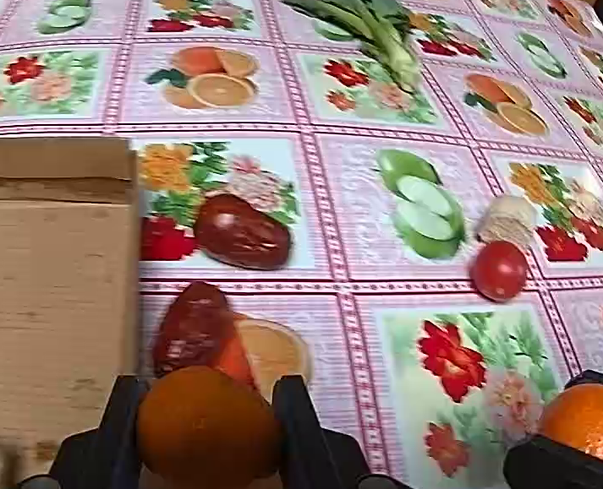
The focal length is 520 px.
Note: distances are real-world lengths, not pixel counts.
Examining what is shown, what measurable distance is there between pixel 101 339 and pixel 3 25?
34.9 centimetres

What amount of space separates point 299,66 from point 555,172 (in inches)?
8.33

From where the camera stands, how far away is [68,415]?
0.18 metres

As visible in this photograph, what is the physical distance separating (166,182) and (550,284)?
230 mm

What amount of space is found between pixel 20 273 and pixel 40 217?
0.121 feet

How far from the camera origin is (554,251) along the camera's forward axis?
0.30 m

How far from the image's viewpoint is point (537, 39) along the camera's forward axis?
0.54m

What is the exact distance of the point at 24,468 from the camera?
159 millimetres

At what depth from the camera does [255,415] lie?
102 mm

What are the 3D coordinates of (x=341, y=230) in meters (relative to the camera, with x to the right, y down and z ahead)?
(0.021, -0.008, 0.278)

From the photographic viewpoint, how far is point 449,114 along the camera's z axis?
0.38 metres

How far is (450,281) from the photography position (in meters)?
0.27

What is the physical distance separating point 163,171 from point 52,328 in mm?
117

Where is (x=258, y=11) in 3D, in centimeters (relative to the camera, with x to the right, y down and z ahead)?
(-3.4, -21.7, 45.1)

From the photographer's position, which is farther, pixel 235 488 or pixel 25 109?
pixel 25 109

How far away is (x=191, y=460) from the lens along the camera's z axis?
9.5cm

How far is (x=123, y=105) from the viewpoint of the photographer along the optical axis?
31.9cm

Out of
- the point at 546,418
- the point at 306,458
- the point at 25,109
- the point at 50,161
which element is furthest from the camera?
the point at 25,109

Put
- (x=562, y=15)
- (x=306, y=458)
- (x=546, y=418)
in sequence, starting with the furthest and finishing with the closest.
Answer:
1. (x=562, y=15)
2. (x=546, y=418)
3. (x=306, y=458)

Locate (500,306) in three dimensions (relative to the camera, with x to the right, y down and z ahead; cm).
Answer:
(10.8, 3.2, 26.5)

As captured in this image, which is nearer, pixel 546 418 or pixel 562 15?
pixel 546 418

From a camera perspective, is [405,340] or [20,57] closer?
[405,340]

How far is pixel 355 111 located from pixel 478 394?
21.1cm
